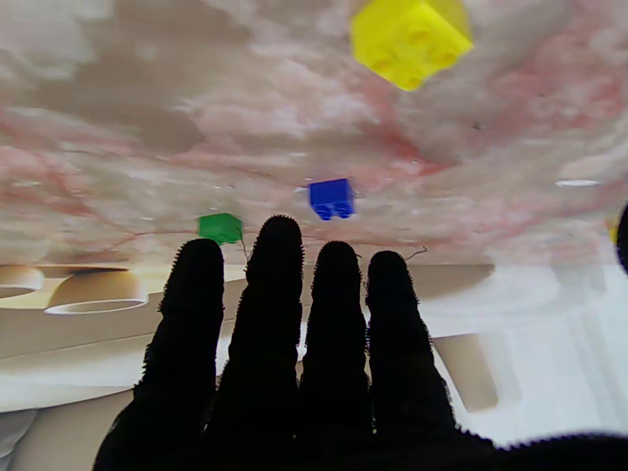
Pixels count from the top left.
Operator: Given the point at (198, 152) and the point at (70, 331), return the one closer to the camera.
Robot: The point at (198, 152).
Operator: What's the camera depth reading for the blue brick at (331, 197) (cm)?
Robot: 28.1 centimeters.
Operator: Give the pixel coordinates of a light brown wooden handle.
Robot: This photo doesn't show any light brown wooden handle.
Operator: please estimate depth for the point at (4, 248)
(in cm)
Robot: 44.9 centimeters.
